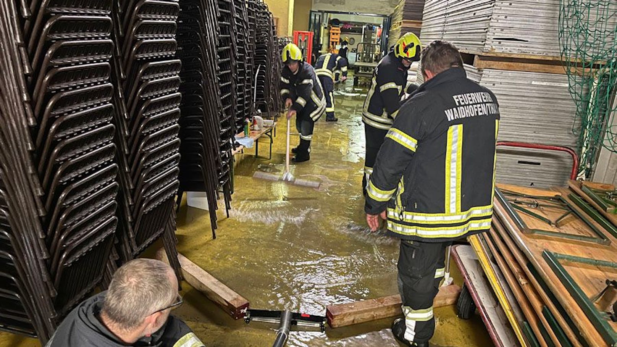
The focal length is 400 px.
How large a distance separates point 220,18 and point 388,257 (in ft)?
10.4

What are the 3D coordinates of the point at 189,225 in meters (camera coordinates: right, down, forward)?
(-1.36, 0.59, 4.59)

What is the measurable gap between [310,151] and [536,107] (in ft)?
15.4

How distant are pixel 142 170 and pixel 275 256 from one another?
171 cm

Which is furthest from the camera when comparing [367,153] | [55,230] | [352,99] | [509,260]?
[352,99]

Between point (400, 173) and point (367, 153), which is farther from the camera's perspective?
point (367, 153)

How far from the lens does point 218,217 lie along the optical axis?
4.81 m

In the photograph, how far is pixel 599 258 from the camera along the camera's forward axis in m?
2.37

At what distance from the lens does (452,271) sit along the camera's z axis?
13.4 ft

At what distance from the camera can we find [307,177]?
21.1 feet

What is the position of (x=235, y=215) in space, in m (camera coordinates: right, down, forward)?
(-0.89, 0.52, 4.89)

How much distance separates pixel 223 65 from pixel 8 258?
308 cm

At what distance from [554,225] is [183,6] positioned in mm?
3514

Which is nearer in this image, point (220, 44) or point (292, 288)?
point (292, 288)

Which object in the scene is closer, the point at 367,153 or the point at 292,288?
the point at 292,288

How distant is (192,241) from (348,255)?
65.0 inches

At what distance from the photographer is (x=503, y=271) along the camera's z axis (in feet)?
8.41

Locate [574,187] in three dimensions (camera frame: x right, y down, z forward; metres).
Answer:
(2.18, 0.12, 3.29)

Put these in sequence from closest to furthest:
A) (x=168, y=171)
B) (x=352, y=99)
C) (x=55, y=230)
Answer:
1. (x=55, y=230)
2. (x=168, y=171)
3. (x=352, y=99)

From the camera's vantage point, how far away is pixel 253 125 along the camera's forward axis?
21.7 feet

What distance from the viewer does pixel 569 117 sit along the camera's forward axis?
3771 mm

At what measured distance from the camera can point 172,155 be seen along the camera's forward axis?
3133 millimetres

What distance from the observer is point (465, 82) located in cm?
258
